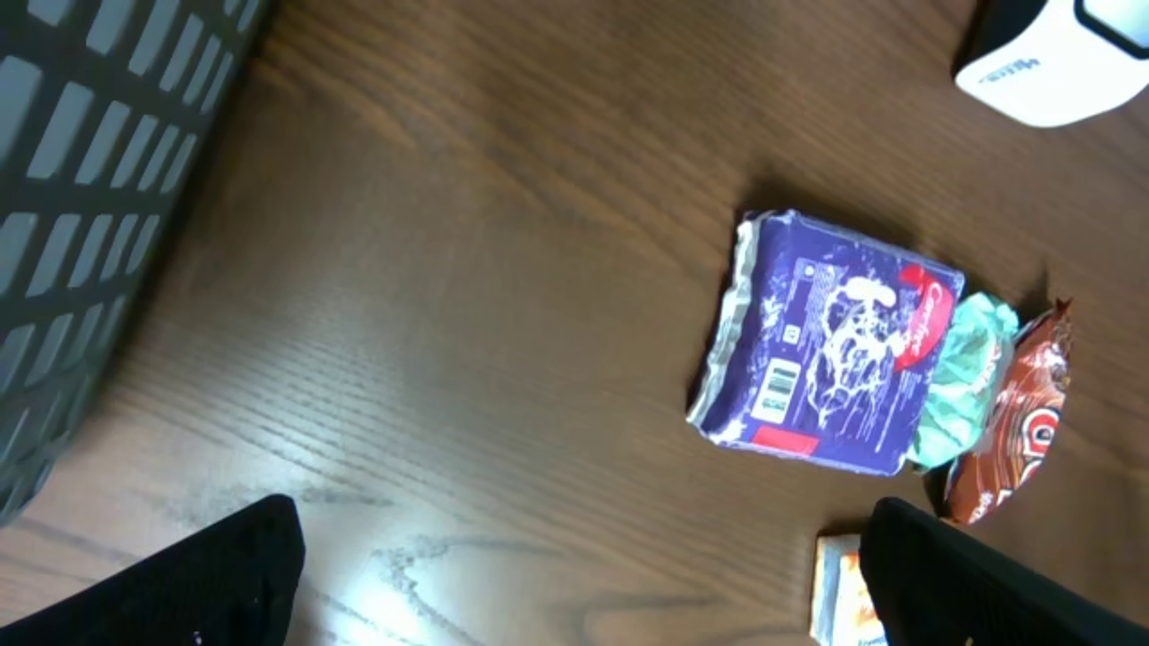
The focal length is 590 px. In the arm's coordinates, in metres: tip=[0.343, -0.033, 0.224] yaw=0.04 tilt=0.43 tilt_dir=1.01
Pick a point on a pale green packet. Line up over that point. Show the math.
Pale green packet: at (975, 357)
Where the gripper would land: (468, 342)
Offset right in the picture ≈ 0.298 m
Offset up in the picture ≈ -0.011 m
Picture right, in the arm's axes = (cos(yaw), sin(yaw)) = (cos(0.04), sin(0.04)) = (0.999, 0.040)
Picture up, in the arm's axes = (-sin(yaw), cos(yaw)) = (-0.040, 0.999)
Move = offset right × picture right + offset up × picture up = 0.298 × (0.999, 0.040) + (-0.011) × (-0.040, 0.999) = (0.298, 0.001) m
New position = tip + move = (0.343, -0.033) + (0.298, 0.001) = (0.641, -0.032) m
Length of the move = √(0.298² + 0.001²) = 0.298 m
Lined up before moving (within 0.02 m)? 0.298 ≥ 0.02, so no
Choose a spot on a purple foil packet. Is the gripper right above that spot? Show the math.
Purple foil packet: at (839, 302)
Where the gripper would land: (468, 342)
Offset right in the picture ≈ 0.184 m
Offset up in the picture ≈ 0.025 m
Picture right, in the arm's axes = (cos(yaw), sin(yaw)) = (cos(0.04), sin(0.04)) = (0.999, 0.040)
Picture up, in the arm's axes = (-sin(yaw), cos(yaw)) = (-0.040, 0.999)
Move = offset right × picture right + offset up × picture up = 0.184 × (0.999, 0.040) + 0.025 × (-0.040, 0.999) = (0.183, 0.032) m
New position = tip + move = (0.343, -0.033) + (0.183, 0.032) = (0.526, -0.001) m
Length of the move = √(0.183² + 0.032²) = 0.186 m
Lined up (within 0.02 m)? 0.186 ≥ 0.02, so no
